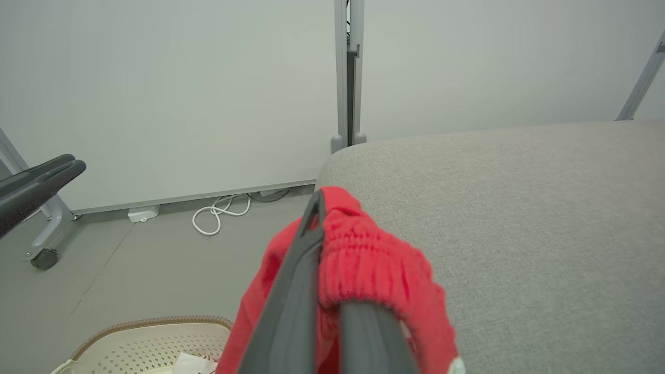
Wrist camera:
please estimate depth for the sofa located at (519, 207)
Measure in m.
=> 0.314 m
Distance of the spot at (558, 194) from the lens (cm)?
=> 32.8 cm
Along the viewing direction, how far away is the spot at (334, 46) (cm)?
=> 66.6 cm
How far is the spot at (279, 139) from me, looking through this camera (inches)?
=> 31.2 in
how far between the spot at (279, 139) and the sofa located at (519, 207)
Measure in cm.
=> 64.7 cm
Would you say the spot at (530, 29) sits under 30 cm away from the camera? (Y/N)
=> N
